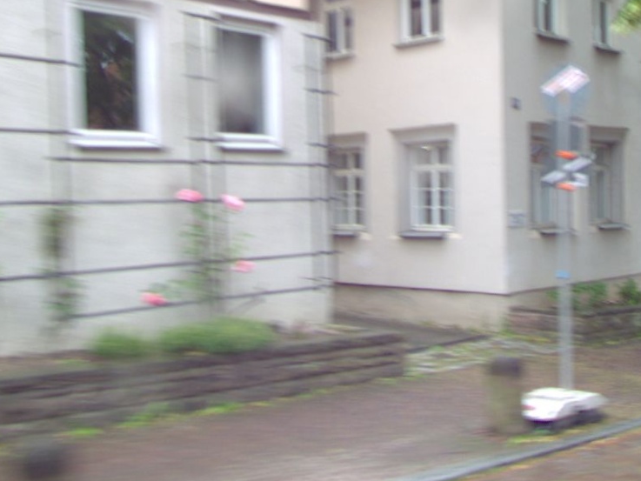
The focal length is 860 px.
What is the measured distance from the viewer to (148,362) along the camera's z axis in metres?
6.83

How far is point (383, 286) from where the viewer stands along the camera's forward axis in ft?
42.0

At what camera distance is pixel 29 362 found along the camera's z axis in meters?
6.49

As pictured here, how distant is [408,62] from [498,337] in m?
3.95

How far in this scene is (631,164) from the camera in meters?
13.4

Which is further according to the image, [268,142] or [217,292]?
[268,142]

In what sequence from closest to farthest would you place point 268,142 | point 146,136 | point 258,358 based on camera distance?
point 258,358 → point 146,136 → point 268,142

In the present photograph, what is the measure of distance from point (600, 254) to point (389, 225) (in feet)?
10.4

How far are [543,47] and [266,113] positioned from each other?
15.5 ft

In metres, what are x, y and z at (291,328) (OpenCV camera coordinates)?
(-0.27, 0.80, 8.21)

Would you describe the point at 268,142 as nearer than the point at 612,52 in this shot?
Yes

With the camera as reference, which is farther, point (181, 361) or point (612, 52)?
point (612, 52)

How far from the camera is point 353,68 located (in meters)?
13.0

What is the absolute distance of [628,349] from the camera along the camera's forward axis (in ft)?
33.1

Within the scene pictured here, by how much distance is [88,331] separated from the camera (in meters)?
7.04

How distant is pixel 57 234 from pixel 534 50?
7162 millimetres

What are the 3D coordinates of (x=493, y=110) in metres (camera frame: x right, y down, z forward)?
(2.25, -1.62, 11.16)

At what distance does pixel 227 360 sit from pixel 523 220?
5744 millimetres

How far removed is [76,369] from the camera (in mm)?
6801

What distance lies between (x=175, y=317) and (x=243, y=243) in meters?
0.93

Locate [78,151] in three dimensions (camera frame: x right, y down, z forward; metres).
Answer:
(-1.96, -0.70, 7.02)

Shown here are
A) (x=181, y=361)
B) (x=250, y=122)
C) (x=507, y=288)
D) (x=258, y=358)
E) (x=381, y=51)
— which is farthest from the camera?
(x=381, y=51)

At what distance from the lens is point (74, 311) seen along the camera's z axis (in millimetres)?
6917
